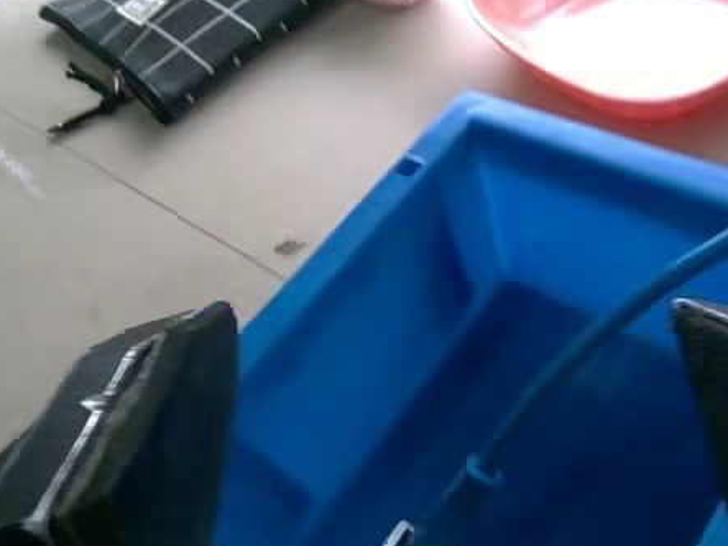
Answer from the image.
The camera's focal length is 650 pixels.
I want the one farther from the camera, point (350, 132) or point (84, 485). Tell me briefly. It would be point (350, 132).
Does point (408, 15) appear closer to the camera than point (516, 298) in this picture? no
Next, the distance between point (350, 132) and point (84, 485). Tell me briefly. 31.2 cm or so.
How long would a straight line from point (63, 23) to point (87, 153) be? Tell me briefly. Roughly 15.5 cm in a straight line.
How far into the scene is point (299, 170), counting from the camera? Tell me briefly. Point (299, 170) sits about 35.0 cm away.
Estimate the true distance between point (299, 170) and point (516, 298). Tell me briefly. Best guess: 15.4 cm.
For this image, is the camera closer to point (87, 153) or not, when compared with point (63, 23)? yes
